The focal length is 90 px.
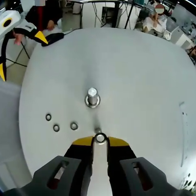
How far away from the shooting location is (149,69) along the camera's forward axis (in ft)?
0.86

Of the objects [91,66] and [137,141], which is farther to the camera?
[91,66]

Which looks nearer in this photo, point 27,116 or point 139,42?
point 27,116

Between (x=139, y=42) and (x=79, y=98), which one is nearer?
(x=79, y=98)

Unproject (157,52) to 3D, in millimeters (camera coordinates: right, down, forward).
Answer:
(290, -220, 304)

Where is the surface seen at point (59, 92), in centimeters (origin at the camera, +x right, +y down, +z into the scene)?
(-10.5, -1.5, 22.0)

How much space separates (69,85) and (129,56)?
23.0cm

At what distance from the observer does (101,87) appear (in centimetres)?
22.9

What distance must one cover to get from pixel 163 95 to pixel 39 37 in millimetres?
407

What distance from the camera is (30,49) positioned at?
1.102 ft

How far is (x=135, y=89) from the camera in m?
0.23

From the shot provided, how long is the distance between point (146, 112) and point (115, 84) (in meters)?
0.12

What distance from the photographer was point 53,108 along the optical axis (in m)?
0.21

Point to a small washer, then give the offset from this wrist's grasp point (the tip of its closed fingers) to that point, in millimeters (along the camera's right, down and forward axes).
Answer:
(100, 138), offset (2, -2, -1)

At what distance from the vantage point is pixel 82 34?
0.31 meters

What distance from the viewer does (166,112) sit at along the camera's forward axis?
21.3 cm

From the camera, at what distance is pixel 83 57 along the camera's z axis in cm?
26.3

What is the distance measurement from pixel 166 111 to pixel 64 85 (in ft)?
1.05
